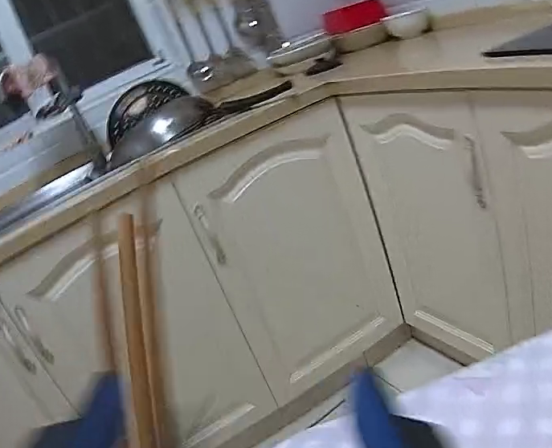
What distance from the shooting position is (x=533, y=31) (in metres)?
0.85

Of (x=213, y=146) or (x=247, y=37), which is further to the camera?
(x=247, y=37)

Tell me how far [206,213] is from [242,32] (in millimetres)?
816

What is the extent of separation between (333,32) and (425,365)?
42.87 inches

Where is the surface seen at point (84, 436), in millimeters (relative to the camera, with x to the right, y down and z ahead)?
(-39, 44, 91)

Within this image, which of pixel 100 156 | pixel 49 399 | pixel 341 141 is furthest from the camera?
pixel 100 156

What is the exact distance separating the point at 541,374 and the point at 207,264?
2.812ft

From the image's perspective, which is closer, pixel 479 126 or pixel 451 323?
pixel 479 126

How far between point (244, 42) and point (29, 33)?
71.1cm

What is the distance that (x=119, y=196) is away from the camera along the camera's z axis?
0.95m

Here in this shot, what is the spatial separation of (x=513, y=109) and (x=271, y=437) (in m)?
0.99

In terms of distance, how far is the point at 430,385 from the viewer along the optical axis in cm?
30.1

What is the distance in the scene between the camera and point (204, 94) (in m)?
1.53

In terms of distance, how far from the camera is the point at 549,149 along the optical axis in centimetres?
68.4

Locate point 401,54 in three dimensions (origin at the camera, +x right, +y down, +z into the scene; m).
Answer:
(0.313, -0.419, 1.156)

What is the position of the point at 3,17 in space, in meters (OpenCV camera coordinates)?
(-0.847, -0.675, 1.308)

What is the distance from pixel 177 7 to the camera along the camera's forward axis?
1478 mm

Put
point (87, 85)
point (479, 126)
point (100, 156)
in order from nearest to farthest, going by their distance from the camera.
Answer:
point (479, 126) → point (100, 156) → point (87, 85)

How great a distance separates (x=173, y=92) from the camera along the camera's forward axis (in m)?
1.28

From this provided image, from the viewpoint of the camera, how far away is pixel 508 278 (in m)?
0.91

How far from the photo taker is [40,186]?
1373 millimetres

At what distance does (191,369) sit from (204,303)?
0.17 metres
